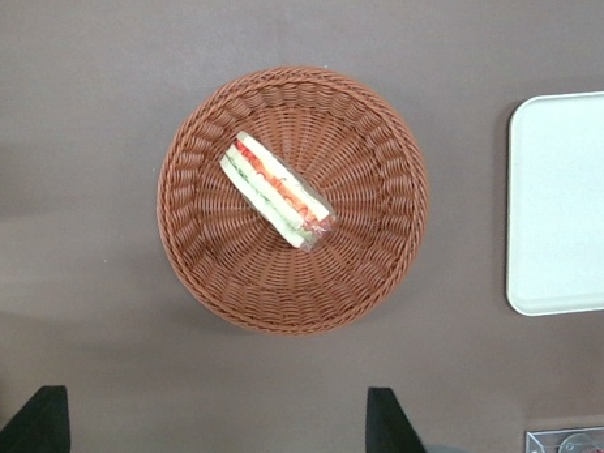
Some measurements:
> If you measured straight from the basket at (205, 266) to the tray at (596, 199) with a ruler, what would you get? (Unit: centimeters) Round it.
48 cm.
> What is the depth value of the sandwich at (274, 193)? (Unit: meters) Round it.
0.50 m.
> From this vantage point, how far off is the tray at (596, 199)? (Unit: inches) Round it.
25 in.
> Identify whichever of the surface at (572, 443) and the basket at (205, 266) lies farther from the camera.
The surface at (572, 443).
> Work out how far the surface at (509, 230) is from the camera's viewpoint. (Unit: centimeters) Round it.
63 cm.
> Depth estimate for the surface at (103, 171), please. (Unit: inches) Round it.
23 in.
